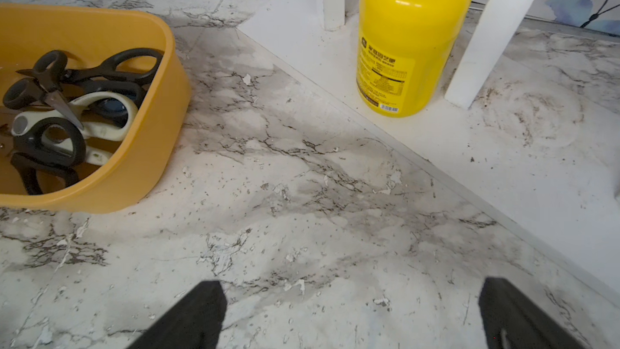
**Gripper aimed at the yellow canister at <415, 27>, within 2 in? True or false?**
False

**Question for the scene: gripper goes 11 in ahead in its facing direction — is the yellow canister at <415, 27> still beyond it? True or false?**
False

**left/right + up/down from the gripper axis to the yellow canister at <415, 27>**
1.7 in right / 2.4 in up

